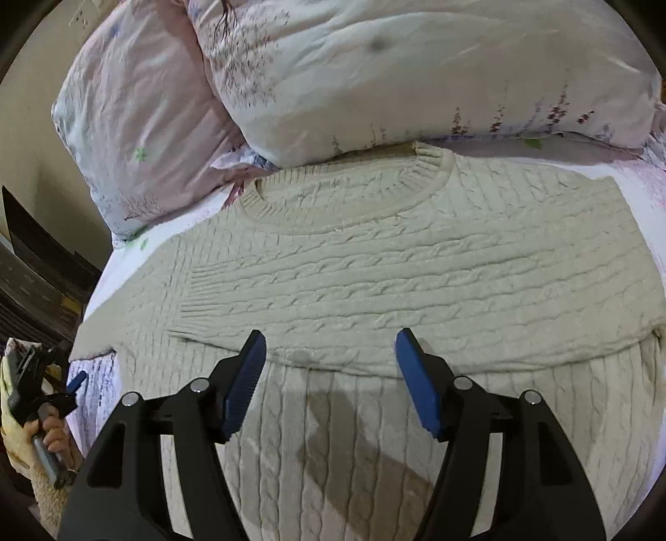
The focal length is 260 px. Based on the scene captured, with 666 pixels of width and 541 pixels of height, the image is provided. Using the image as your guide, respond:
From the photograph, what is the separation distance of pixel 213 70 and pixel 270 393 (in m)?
0.314

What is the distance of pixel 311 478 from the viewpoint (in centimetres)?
10.8

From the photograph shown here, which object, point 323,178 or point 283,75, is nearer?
point 283,75

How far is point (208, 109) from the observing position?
9.97 inches

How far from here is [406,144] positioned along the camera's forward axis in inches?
8.28

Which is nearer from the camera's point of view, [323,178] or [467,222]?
[467,222]

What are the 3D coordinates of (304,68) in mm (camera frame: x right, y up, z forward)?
(-21, 166, 157)

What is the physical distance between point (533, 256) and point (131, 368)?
1.219 ft

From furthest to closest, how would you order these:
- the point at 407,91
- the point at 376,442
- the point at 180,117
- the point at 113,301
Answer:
the point at 113,301 > the point at 180,117 > the point at 407,91 > the point at 376,442

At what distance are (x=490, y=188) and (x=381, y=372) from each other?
0.157 m

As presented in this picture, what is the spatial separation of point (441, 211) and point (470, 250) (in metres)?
0.040

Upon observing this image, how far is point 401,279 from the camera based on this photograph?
0.508 feet

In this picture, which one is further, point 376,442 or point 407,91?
point 407,91

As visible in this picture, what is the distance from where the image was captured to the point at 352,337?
0.480 ft

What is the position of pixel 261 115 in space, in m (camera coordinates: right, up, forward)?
(-0.068, 0.155, 0.209)

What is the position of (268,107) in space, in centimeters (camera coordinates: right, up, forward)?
(-5.9, 15.6, 19.9)

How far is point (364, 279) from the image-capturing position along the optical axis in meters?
0.165

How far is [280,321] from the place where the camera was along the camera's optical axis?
17.2 centimetres

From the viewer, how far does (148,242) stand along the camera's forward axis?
350 millimetres

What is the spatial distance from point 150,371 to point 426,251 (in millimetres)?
266

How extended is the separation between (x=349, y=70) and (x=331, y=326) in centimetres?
18.9

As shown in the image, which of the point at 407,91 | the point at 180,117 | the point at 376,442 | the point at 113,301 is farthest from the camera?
the point at 113,301

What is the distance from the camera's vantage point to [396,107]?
17.2 cm
